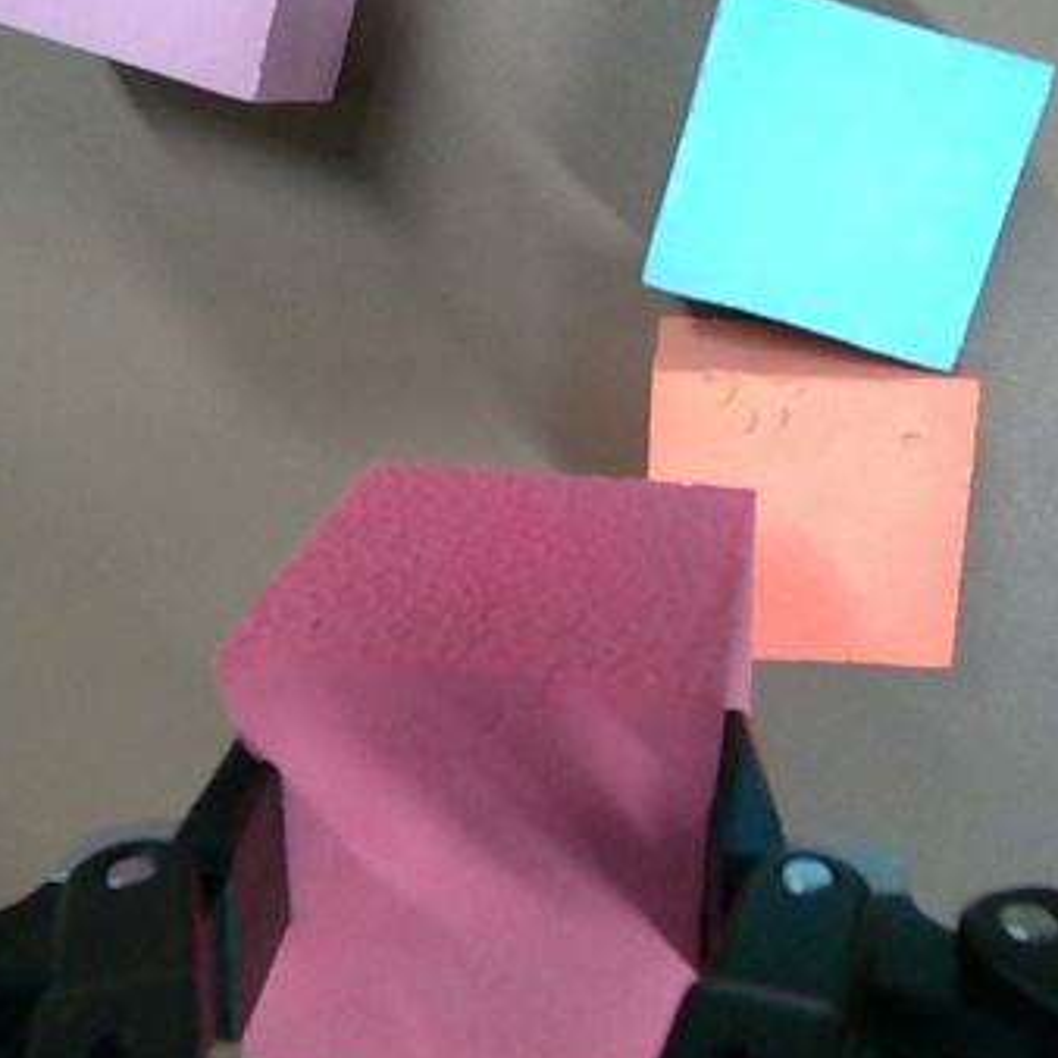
The blue block at (856, 142) less wide than 4cm? (Y/N)
N
i need the depth for the orange block at (856, 446)
Roughly is fine.
approx. 23cm
Not the pixel distance, the real one: how far is the blue block at (856, 142) from the orange block at (856, 446)? Roughly is fine.
approx. 6cm
